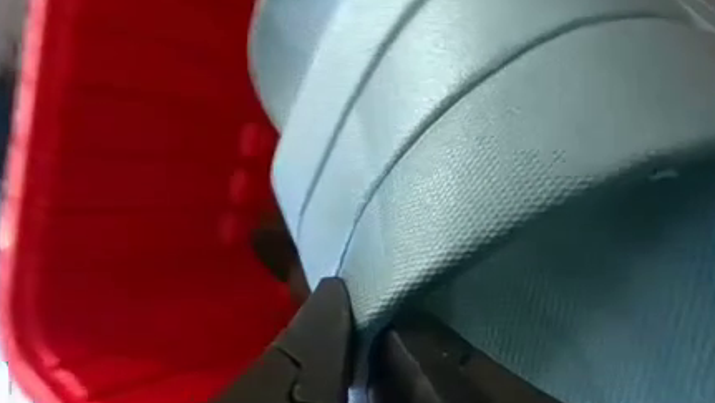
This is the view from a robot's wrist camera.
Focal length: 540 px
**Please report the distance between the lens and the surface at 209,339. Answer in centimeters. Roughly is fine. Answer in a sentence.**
Measured from the camera, the surface at 209,339 is 27cm away.

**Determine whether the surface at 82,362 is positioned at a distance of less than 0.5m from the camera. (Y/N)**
Y

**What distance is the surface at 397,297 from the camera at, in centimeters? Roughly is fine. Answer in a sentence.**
From where the picture was taken, the surface at 397,297 is about 9cm away.

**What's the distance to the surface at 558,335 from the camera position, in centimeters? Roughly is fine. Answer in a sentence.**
The surface at 558,335 has a depth from the camera of 13cm.

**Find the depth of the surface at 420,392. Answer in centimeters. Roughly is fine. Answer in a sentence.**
The depth of the surface at 420,392 is 7cm.

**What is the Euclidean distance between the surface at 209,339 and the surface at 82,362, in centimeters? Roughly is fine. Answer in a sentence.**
The distance separating the surface at 209,339 and the surface at 82,362 is roughly 6cm.

